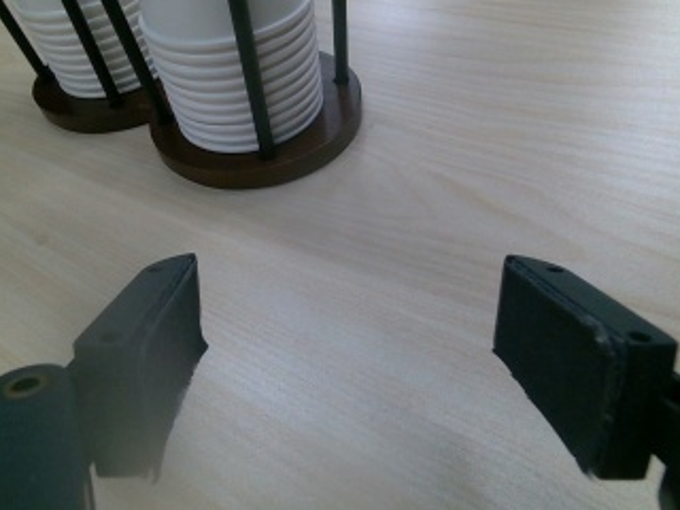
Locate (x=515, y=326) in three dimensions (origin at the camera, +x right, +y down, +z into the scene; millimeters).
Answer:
(35, 14, 96)

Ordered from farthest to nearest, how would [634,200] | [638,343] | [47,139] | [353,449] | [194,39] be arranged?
[47,139]
[634,200]
[194,39]
[353,449]
[638,343]

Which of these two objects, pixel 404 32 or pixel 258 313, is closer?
pixel 258 313

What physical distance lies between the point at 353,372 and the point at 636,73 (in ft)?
0.692

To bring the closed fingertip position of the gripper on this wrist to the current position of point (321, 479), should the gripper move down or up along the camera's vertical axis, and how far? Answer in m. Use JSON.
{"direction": "down", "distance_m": 0.055}

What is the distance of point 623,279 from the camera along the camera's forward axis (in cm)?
16.5

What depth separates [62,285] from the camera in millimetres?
179

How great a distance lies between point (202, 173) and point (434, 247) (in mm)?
105

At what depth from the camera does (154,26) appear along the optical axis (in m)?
0.171

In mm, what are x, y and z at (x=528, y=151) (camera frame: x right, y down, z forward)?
(82, -45, 208)

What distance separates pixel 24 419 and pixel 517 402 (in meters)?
0.129

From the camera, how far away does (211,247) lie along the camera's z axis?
0.186 metres

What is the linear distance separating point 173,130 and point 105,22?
0.206ft

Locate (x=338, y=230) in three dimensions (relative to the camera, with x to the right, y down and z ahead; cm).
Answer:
(-0.1, -1.0, 18.7)

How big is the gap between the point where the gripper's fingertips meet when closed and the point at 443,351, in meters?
0.056

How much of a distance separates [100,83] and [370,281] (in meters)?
0.183

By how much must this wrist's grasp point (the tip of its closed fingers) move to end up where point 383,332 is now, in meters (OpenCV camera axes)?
(0.014, 0.018, 0.045)

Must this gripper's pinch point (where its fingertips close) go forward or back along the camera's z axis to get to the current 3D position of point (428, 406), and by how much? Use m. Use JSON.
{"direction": "forward", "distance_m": 0.029}

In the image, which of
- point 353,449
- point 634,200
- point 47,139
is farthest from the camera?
point 47,139

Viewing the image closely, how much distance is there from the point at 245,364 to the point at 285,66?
0.384 ft

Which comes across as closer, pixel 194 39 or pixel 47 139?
pixel 194 39

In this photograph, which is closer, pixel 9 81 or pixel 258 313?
pixel 258 313

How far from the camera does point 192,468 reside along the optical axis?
0.439ft

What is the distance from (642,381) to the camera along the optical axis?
70 mm

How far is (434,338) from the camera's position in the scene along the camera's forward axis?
6.10 inches

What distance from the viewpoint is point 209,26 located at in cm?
16.1

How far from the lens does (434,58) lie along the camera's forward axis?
26.1 cm
